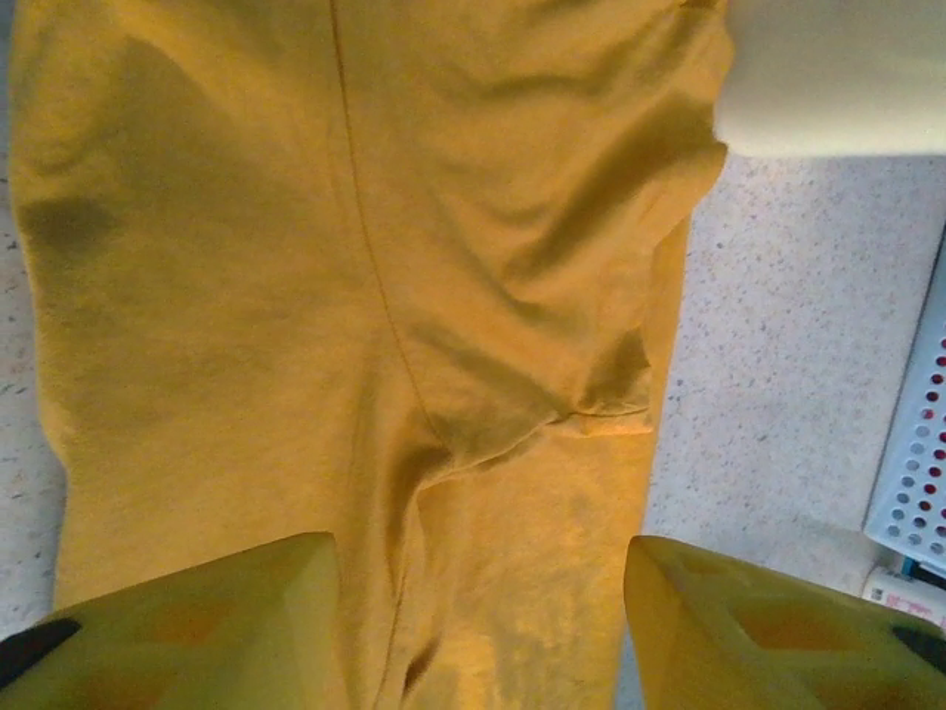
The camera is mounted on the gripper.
Centering the tool tip on the mustard-yellow t-shirt at column 356, row 247 calls for a sideways translation of 3.7 centimetres left.
The axial distance from the jaws to the mustard-yellow t-shirt at column 356, row 247 is 9.6 centimetres.
The gripper's vertical error to the mustard-yellow t-shirt at column 356, row 247, expressed in its own frame, is 2.4 centimetres up.
